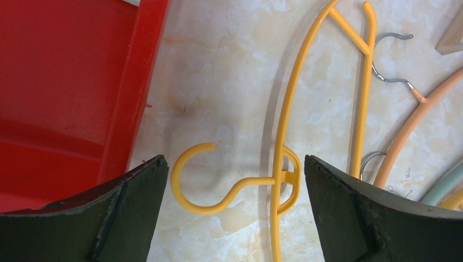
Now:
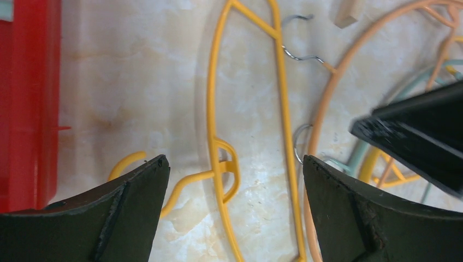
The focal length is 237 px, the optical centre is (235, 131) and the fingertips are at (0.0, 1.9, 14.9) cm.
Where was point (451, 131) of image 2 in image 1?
out of view
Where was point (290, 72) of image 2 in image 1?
[373, 93]
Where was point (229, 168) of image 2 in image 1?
[289, 179]
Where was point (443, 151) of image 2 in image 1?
out of view
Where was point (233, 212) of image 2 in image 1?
[283, 225]
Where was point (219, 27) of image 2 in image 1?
[312, 33]
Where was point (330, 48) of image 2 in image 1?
[424, 75]
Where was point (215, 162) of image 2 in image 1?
[278, 169]
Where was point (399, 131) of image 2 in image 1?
out of view
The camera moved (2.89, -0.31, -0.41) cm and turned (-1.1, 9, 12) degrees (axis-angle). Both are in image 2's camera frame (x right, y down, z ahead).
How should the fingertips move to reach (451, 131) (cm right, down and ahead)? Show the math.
In image 1: out of view, so can't triangulate
Depth by eye ≈ 14.1 cm
Right of the camera ≈ 13.1 cm
Down from the camera ≈ 0.0 cm
Offset = (right, down, depth) - fingertips = (13.1, 0.0, 14.1) - (0.0, 1.9, 14.9) = (13.1, -1.9, -0.8) cm
Would the fingertips close on that exact spot? no
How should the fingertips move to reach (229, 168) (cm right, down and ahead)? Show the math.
In image 1: (289, 179)
Lens distortion: small
Corrected for the turn = (289, 179) rotated by (1.1, -9, -12) degrees = (259, 165)
Disparity in x = 259 - 229 = 30 px
Pixels from centre = 259 - 235 = 24 px
Depth = (focal length × move right - pixels from centre × move ahead) / disparity = (237 × 2.89 - 24 × (-0.41)) / 30 = (684.93 - (-9.84)) / 30 = 694.77 / 30 = 23.2 cm
Right of the camera = (x - centre x) × depth / focal length = (229 - 235) × 23.2 / 237 = -0.6 cm
Down from the camera = (y - centre y) × depth / focal length = (168 - 131) × 23.2 / 237 = 3.6 cm
Offset = (right, down, depth) - fingertips = (-0.6, 3.6, 23.2) - (0.0, 1.9, 14.9) = (-0.6, 1.7, 8.3) cm
Would the fingertips close on that exact spot? no
